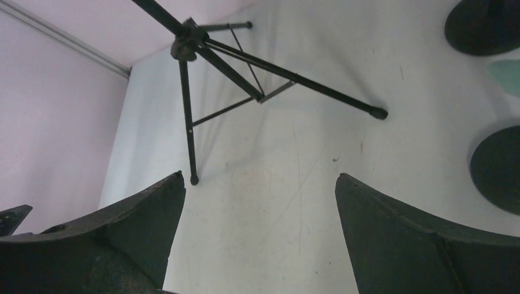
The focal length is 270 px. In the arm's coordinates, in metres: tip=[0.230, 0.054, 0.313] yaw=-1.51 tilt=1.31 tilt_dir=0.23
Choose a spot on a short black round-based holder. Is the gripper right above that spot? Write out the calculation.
Short black round-based holder: at (495, 159)
Where the gripper would land: (372, 221)
Gap right in the picture ≈ 0.159 m
Gap up in the picture ≈ 0.065 m
Picture right, in the arm's axes = (cos(yaw), sin(yaw)) = (cos(-1.51), sin(-1.51)) = (0.061, -0.998)
Picture up, in the arm's axes = (-sin(yaw), cos(yaw)) = (0.998, 0.061)
Move = gap right * picture right + gap up * picture up = 0.159 * (0.061, -0.998) + 0.065 * (0.998, 0.061) = (0.075, -0.155) m
Target = tip + move = (0.230, 0.054) + (0.075, -0.155) = (0.305, -0.101) m
Length of the move = sqrt(0.075^2 + (-0.155)^2) = 0.172 m
Lined up (within 0.02 m)? 0.172 >= 0.02, so no
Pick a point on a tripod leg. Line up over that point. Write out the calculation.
Tripod leg: at (183, 64)
Where the gripper would land: (372, 221)
Gap right in the picture ≈ -0.185 m
Gap up in the picture ≈ 0.214 m
Picture right, in the arm's axes = (cos(yaw), sin(yaw)) = (cos(-1.51), sin(-1.51)) = (0.061, -0.998)
Picture up, in the arm's axes = (-sin(yaw), cos(yaw)) = (0.998, 0.061)
Move = gap right * picture right + gap up * picture up = -0.185 * (0.061, -0.998) + 0.214 * (0.998, 0.061) = (0.202, 0.198) m
Target = tip + move = (0.230, 0.054) + (0.202, 0.198) = (0.432, 0.252) m
Length of the move = sqrt(0.202^2 + 0.198^2) = 0.283 m
Lined up before moving (within 0.02 m)? 0.283 >= 0.02, so no
